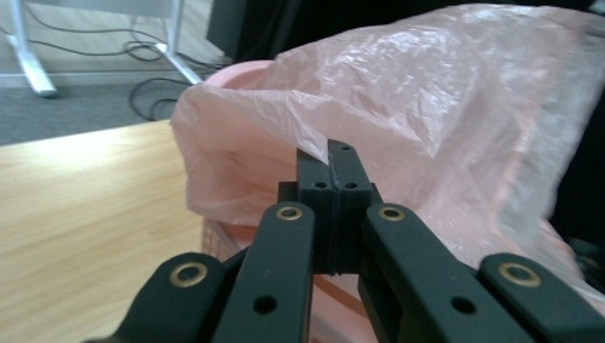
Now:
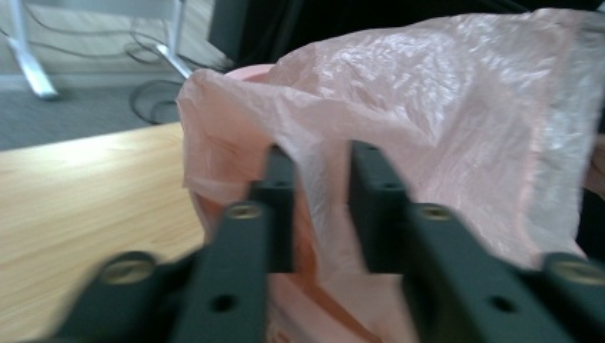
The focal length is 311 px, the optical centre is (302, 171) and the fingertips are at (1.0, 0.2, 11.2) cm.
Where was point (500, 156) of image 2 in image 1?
[486, 157]
